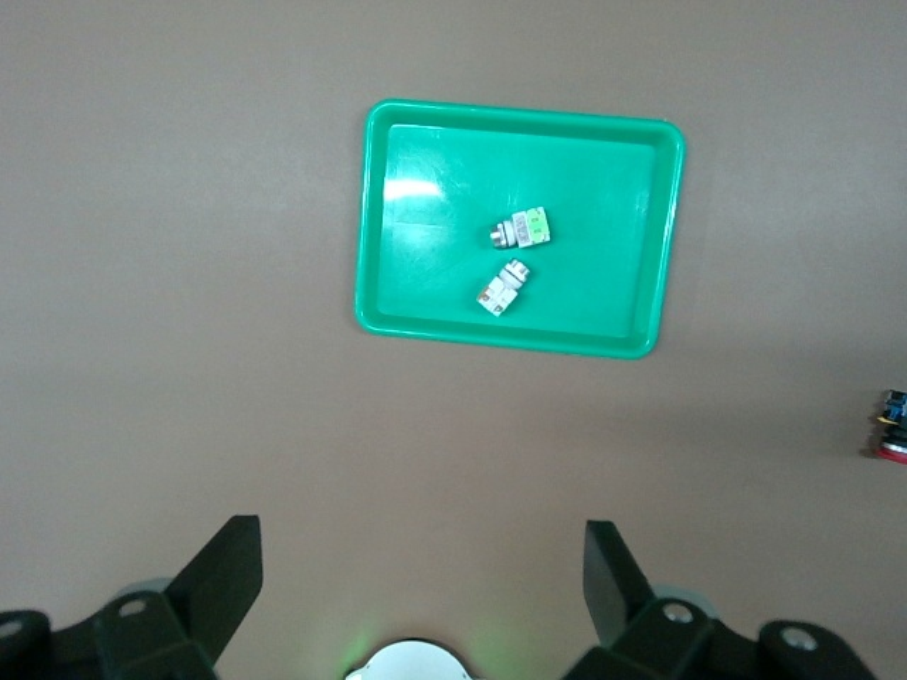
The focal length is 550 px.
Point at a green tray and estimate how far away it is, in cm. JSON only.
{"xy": [448, 170], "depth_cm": 60.8}
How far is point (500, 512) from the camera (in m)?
0.675
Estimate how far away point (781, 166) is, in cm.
58.7
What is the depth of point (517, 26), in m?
0.578
